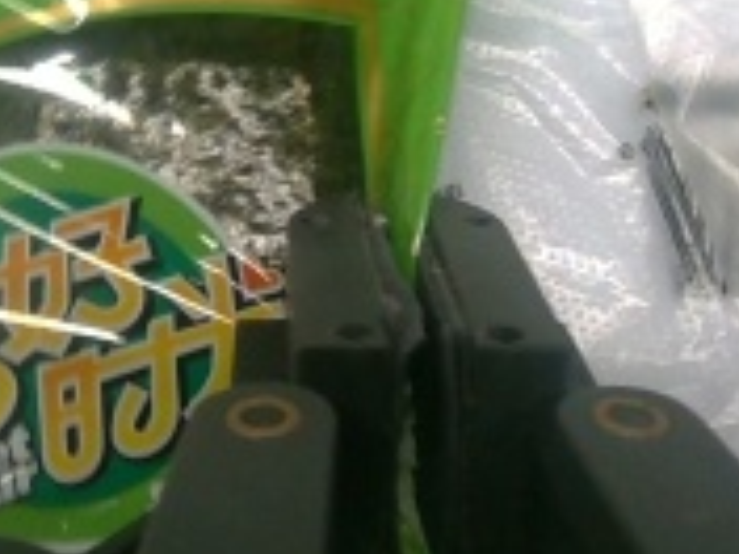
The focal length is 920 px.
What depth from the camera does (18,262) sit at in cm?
8.9

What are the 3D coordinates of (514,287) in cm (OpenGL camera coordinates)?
(1.3, -0.1, -8.2)

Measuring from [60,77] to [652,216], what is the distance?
0.072 m

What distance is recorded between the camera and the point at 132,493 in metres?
0.087

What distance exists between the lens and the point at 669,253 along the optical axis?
0.376ft

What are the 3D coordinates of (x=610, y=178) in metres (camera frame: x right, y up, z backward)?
(0.030, 0.012, -0.116)

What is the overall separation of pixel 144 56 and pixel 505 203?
1.95 inches

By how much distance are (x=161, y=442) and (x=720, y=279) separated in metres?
0.069

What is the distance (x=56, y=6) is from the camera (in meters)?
0.089

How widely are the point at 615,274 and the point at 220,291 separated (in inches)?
2.02

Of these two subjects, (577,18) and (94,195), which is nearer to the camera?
(94,195)

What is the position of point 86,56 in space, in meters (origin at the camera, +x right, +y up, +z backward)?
(-0.029, 0.022, -0.089)

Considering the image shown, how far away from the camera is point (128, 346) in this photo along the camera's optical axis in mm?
88

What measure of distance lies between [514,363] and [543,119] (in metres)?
0.051

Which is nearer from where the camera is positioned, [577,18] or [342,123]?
[342,123]

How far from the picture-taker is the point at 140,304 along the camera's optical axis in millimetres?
89

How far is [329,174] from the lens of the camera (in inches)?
3.62

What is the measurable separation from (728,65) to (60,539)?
9.4 centimetres

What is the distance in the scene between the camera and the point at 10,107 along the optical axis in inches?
3.52

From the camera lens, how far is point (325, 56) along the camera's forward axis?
0.092m
